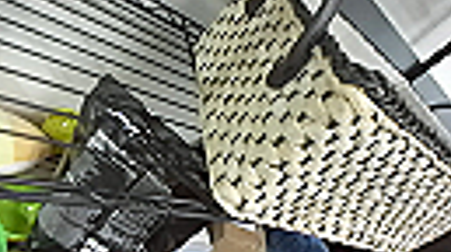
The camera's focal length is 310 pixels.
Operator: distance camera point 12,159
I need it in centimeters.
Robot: 54.5 cm
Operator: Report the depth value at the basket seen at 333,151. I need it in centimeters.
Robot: 24.7 cm
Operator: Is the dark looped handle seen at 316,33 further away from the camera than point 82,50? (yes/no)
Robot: no
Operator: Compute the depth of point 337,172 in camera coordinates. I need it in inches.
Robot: 10.6 in
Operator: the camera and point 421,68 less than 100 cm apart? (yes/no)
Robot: yes
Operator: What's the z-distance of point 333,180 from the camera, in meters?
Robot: 0.279 m
